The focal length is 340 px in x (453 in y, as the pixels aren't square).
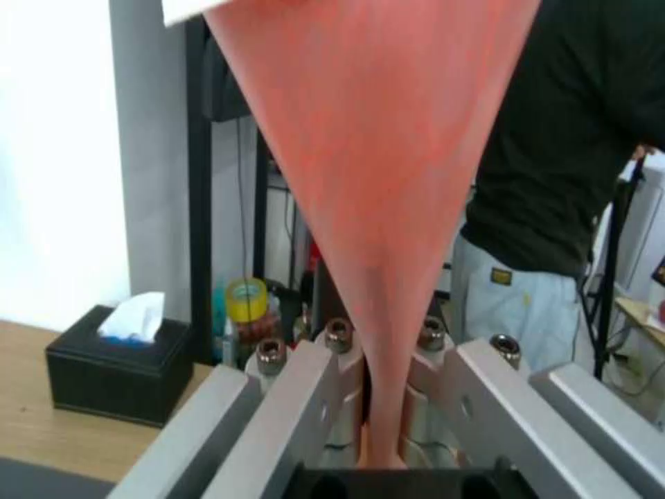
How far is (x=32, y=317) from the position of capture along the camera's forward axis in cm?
71.7

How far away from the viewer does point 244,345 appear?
3.196 feet

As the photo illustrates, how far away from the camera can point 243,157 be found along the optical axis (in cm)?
113.4

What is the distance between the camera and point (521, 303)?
2.965 ft

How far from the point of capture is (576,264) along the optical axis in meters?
0.889

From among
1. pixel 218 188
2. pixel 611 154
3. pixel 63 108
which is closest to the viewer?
pixel 63 108

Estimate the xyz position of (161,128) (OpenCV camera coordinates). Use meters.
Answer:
(-0.380, -0.199, 0.741)

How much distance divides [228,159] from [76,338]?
542mm

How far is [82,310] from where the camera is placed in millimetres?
712

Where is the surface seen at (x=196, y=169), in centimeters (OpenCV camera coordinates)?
(-31.3, -13.5, 76.5)

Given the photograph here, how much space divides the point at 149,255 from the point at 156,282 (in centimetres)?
6.2

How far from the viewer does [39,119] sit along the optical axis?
1.959ft

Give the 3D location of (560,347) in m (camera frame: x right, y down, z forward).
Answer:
(0.622, 0.204, 0.910)

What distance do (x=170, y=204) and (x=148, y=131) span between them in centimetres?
15.8

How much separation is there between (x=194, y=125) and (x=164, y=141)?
83 millimetres

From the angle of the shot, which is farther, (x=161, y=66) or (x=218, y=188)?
(x=218, y=188)

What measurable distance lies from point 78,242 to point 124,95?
239 millimetres

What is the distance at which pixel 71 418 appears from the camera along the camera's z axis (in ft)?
1.940

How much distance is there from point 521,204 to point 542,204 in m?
0.047

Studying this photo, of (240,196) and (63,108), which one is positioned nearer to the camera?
(63,108)

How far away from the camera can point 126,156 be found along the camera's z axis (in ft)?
2.138

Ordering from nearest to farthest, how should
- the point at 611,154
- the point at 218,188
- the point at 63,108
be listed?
the point at 63,108, the point at 611,154, the point at 218,188

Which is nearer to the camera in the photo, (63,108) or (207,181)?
(63,108)
